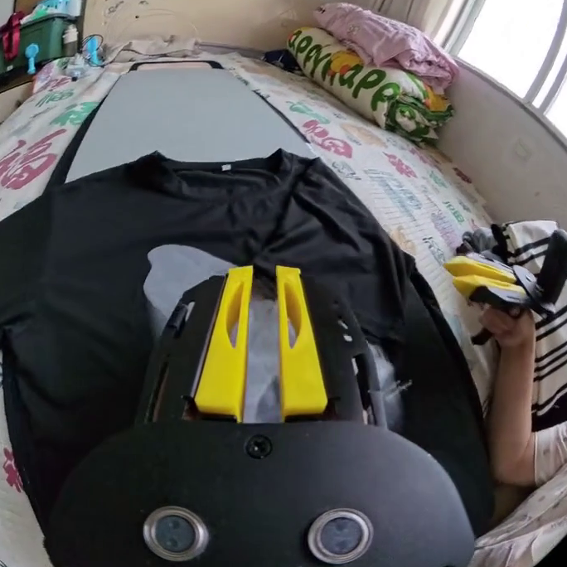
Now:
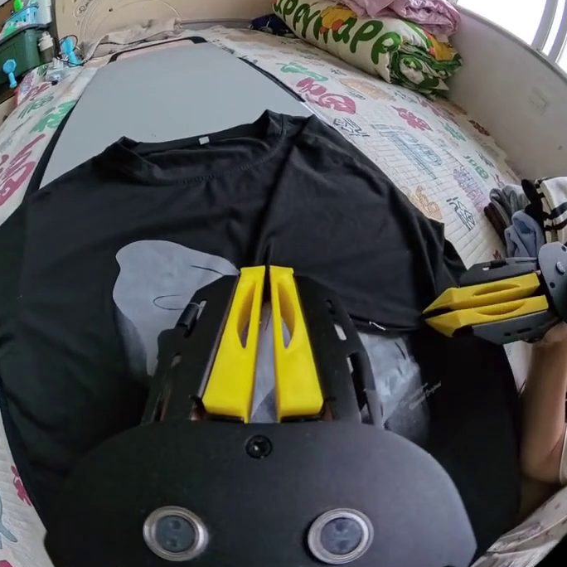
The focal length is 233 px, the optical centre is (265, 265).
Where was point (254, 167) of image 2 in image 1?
[268, 197]
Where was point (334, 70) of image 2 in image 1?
[336, 114]
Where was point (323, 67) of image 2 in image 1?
[327, 110]
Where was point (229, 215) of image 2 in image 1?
[248, 233]
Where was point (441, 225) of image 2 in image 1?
[414, 260]
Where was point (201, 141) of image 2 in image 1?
[224, 167]
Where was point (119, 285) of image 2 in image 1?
[150, 280]
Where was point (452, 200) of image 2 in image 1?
[427, 239]
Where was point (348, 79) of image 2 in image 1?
[348, 123]
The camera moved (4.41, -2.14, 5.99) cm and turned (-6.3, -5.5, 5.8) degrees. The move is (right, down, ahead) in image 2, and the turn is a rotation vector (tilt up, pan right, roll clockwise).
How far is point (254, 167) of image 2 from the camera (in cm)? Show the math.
In image 1: (268, 197)
Lens distortion: too large to triangulate
Estimated depth ≈ 33.2 cm
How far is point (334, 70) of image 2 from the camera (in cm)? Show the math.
In image 1: (336, 114)
Lens distortion: too large to triangulate
Estimated depth ≈ 79.1 cm
